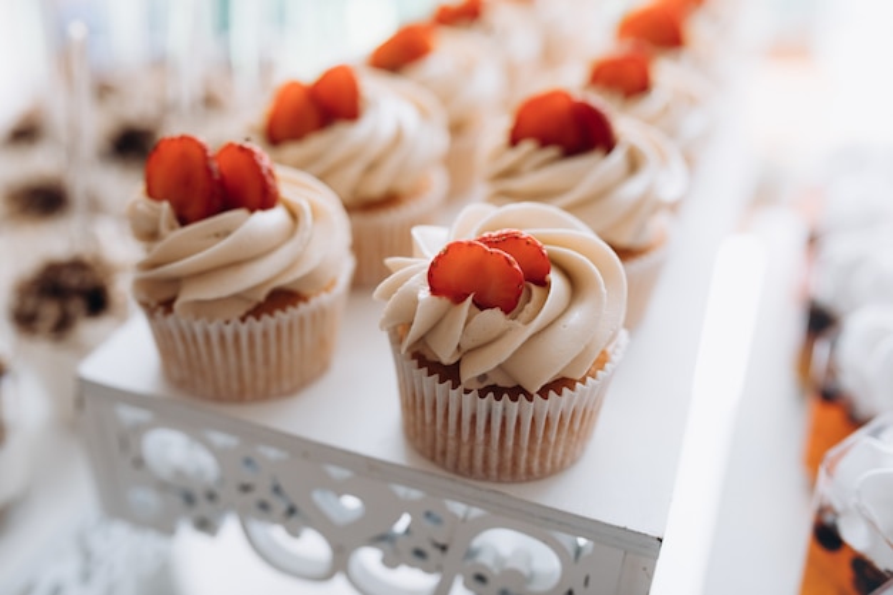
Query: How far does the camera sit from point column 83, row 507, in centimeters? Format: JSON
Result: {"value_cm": 53}
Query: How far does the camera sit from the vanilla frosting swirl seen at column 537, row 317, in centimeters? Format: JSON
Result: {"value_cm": 42}
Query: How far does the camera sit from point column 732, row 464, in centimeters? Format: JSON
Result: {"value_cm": 52}
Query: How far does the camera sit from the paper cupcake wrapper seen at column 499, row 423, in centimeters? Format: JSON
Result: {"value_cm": 43}
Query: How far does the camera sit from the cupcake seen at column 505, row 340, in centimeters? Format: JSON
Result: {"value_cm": 42}
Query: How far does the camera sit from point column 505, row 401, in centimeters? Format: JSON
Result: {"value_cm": 42}
